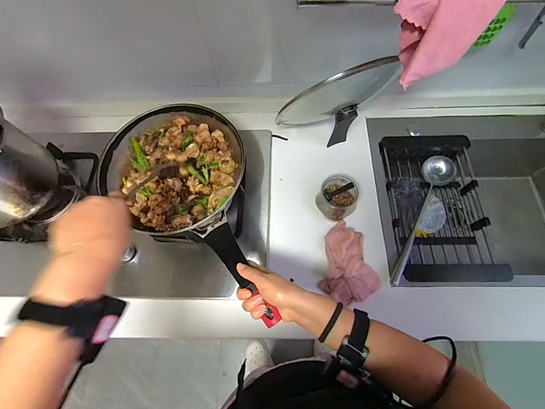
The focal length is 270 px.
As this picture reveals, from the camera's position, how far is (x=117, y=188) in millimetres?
618

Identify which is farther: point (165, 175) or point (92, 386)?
point (92, 386)

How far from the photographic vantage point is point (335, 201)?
659 mm

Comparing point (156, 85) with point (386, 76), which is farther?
point (156, 85)

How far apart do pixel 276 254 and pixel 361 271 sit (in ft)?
0.633

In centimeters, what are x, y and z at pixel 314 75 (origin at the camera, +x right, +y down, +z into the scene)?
(12.0, -36.9, 77.1)

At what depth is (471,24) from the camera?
36.0 centimetres

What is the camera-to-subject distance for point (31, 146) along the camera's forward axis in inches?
24.07

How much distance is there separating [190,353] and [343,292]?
102.1 centimetres

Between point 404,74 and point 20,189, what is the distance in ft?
2.510

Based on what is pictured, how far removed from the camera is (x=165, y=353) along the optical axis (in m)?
1.301

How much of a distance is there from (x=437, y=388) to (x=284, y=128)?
0.630 meters

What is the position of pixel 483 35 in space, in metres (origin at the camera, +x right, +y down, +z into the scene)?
(0.419, -0.335, 0.528)

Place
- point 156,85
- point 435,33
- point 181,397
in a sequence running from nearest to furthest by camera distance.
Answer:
point 435,33, point 156,85, point 181,397

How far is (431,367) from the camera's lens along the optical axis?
343mm

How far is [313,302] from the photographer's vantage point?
0.395 meters

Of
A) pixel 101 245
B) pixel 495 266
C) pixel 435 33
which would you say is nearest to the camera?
pixel 101 245

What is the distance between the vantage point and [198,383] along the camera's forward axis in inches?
48.51

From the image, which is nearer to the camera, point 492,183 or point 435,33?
point 435,33

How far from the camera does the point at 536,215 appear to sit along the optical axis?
0.874 m

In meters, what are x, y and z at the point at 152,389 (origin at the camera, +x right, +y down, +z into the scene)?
(-0.548, 0.844, 1.264)

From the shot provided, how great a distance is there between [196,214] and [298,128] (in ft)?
1.213

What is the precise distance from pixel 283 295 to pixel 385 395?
0.607ft
